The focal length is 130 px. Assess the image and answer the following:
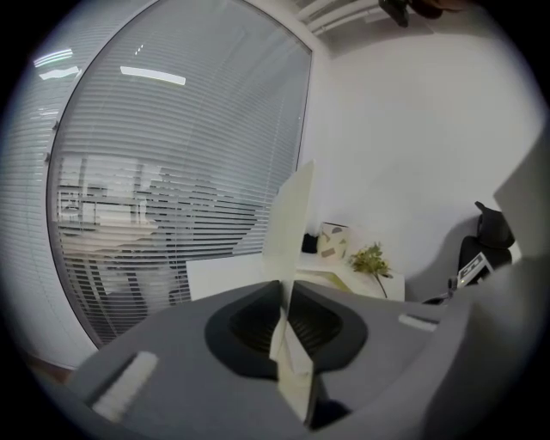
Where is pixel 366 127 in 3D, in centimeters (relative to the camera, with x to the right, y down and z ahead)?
(59.0, -59.8, 63.8)

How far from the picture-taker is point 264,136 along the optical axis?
568 mm

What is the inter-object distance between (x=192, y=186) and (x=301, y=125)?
69.8 cm

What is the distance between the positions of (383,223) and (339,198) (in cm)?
31.3

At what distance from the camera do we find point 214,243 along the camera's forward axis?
1.671 ft

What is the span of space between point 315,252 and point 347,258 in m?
0.186

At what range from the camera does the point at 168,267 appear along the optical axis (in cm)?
39.8

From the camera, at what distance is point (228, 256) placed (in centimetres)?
55.7

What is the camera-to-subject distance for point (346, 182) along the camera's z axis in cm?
76.0

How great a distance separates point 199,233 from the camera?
1.524 feet

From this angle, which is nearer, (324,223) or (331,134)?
(324,223)

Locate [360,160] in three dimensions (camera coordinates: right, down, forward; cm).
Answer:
(53.0, -37.0, 68.9)

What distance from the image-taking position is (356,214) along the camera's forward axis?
2.320ft

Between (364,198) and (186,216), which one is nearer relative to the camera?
(186,216)

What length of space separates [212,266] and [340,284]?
434 mm

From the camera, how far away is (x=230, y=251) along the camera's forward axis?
56.3cm

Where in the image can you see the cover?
[290, 218]

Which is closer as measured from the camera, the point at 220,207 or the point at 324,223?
the point at 220,207
